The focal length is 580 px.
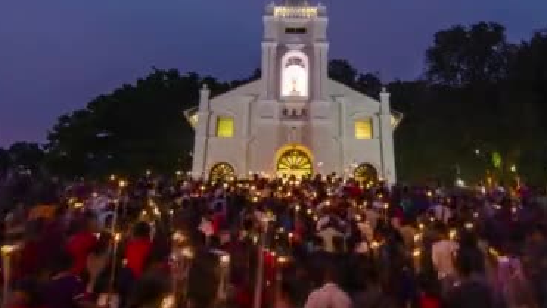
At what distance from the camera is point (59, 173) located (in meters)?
54.0

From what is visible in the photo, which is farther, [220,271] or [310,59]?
[310,59]

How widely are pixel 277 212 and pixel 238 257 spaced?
246 inches

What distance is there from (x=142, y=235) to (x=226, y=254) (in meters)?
1.09

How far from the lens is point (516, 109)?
35645mm

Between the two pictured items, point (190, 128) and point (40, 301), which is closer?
point (40, 301)

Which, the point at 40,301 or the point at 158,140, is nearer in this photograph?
the point at 40,301

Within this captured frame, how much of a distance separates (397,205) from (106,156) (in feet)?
142

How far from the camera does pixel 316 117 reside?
3878 cm

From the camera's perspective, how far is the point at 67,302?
17.3 feet

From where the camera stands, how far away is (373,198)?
60.0ft

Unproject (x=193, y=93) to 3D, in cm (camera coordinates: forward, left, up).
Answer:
(5791, 785, 600)

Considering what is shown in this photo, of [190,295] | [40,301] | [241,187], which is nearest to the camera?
[40,301]

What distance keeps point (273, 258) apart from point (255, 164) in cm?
3040

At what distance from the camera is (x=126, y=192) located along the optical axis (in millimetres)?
17135

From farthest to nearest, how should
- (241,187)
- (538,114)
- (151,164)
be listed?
(151,164) → (538,114) → (241,187)

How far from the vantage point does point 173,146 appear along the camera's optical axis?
52033mm

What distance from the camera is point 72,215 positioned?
9.50 metres

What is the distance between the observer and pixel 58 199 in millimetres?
14064

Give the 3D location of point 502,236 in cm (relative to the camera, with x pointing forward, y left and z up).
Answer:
(1076, -423, -152)

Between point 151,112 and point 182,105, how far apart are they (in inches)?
131

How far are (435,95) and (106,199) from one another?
2943 cm

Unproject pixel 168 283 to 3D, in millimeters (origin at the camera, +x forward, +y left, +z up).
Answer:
(4607, 803, -995)
